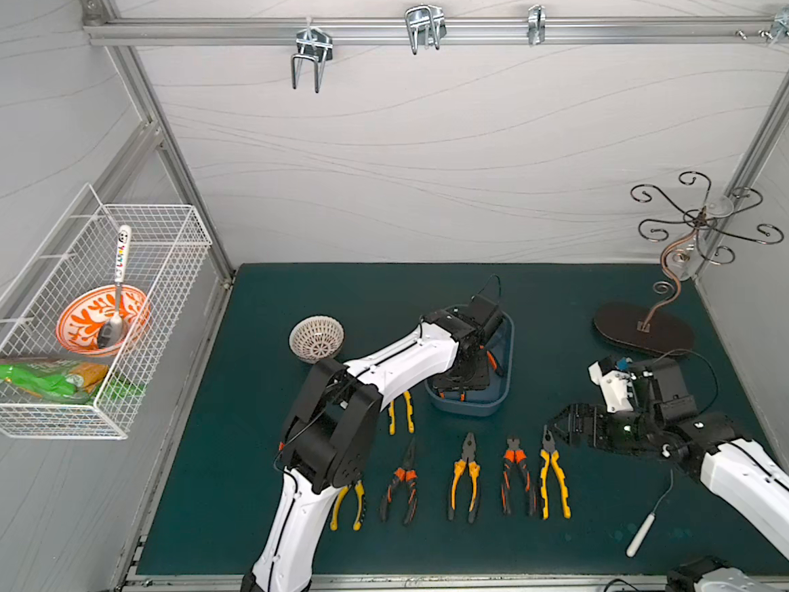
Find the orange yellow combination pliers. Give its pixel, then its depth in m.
(468, 460), 0.908 m
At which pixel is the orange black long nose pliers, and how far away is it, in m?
(401, 475), 0.889 m
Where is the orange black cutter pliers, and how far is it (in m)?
(514, 456), 0.913 m
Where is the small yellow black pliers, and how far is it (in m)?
(549, 455), 0.914 m
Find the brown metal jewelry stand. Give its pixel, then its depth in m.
(622, 324), 1.110 m
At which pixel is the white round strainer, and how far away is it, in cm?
(317, 339), 108.2 cm
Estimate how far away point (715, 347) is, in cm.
110.1
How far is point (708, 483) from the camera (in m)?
0.573
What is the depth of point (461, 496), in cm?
87.0
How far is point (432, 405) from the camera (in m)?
0.993
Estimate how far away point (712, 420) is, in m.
0.606
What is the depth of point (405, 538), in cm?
83.5
